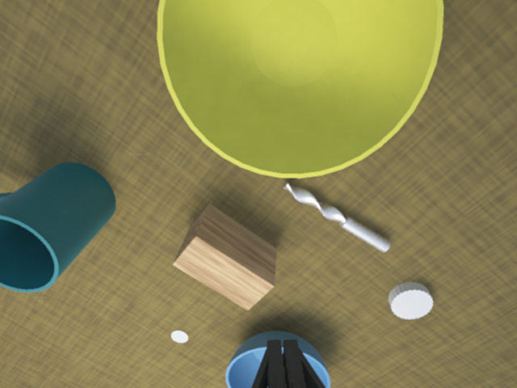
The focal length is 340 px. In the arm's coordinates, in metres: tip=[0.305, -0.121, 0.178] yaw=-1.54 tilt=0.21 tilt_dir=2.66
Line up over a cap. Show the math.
Cap: at (410, 300)
Where the gripper would land: (286, 151)
Gap right in the image ≈ 0.132 m
Gap up in the image ≈ -0.151 m
Image right, in the arm's axes = (cos(yaw), sin(yaw)) = (cos(-1.54), sin(-1.54)) = (0.031, -1.000)
Image up, in the arm's axes = (-sin(yaw), cos(yaw)) = (1.000, 0.031)
Move = gap right × image right + gap up × image up = 0.132 × (0.031, -1.000) + (-0.151) × (1.000, 0.031) = (-0.147, -0.137) m
Goal = tip + move = (0.305, -0.121) + (-0.147, -0.137) = (0.158, -0.258) m
Distance to move = √((-0.147)² + (-0.137)²) = 0.201 m
Lined up before moving (within 0.02 m)? 0.201 ≥ 0.02, so no
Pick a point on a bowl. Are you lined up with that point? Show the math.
Bowl: at (297, 76)
Where the gripper would land: (286, 151)
Gap right in the image ≈ 0.006 m
Gap up in the image ≈ 0.063 m
Image right, in the arm's axes = (cos(yaw), sin(yaw)) = (cos(-1.54), sin(-1.54)) = (0.031, -1.000)
Image up, in the arm's axes = (-sin(yaw), cos(yaw)) = (1.000, 0.031)
Move = gap right × image right + gap up × image up = 0.006 × (0.031, -1.000) + 0.063 × (1.000, 0.031) = (0.063, -0.004) m
Goal = tip + move = (0.305, -0.121) + (0.063, -0.004) = (0.368, -0.125) m
Distance to move = √(0.063² + (-0.004)²) = 0.063 m
Lined up (within 0.02 m)? 0.063 ≥ 0.02, so no
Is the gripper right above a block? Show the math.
Block: at (228, 258)
Where the gripper would land: (286, 151)
Gap right in the image ≈ -0.044 m
Gap up in the image ≈ -0.075 m
Image right, in the arm's axes = (cos(yaw), sin(yaw)) = (cos(-1.54), sin(-1.54)) = (0.031, -1.000)
Image up, in the arm's axes = (-sin(yaw), cos(yaw)) = (1.000, 0.031)
Move = gap right × image right + gap up × image up = -0.044 × (0.031, -1.000) + (-0.075) × (1.000, 0.031) = (-0.076, 0.042) m
Goal = tip + move = (0.305, -0.121) + (-0.076, 0.042) = (0.229, -0.079) m
Distance to move = √((-0.076)² + 0.042²) = 0.087 m
Lined up (within 0.02 m)? 0.087 ≥ 0.02, so no
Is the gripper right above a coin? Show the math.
Coin: at (179, 335)
Where the gripper would land: (286, 151)
Gap right in the image ≈ -0.119 m
Gap up in the image ≈ -0.240 m
Image right, in the arm's axes = (cos(yaw), sin(yaw)) = (cos(-1.54), sin(-1.54)) = (0.031, -1.000)
Image up, in the arm's axes = (-sin(yaw), cos(yaw)) = (1.000, 0.031)
Move = gap right × image right + gap up × image up = -0.119 × (0.031, -1.000) + (-0.240) × (1.000, 0.031) = (-0.244, 0.112) m
Goal = tip + move = (0.305, -0.121) + (-0.244, 0.112) = (0.061, -0.009) m
Distance to move = √((-0.244)² + 0.112²) = 0.268 m
Lined up (within 0.02 m)? 0.268 ≥ 0.02, so no
